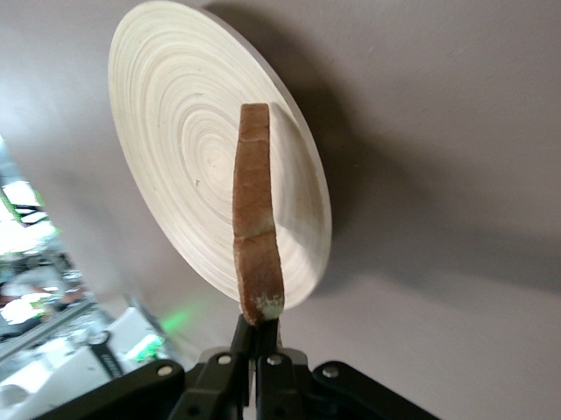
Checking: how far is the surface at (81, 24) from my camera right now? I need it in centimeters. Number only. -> 42.3
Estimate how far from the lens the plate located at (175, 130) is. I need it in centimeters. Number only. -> 35.5
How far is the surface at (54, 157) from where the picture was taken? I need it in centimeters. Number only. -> 81.1
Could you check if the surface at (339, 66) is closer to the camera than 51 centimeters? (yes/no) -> Yes
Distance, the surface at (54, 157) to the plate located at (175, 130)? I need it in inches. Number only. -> 25.0
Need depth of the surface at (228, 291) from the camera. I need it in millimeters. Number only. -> 388
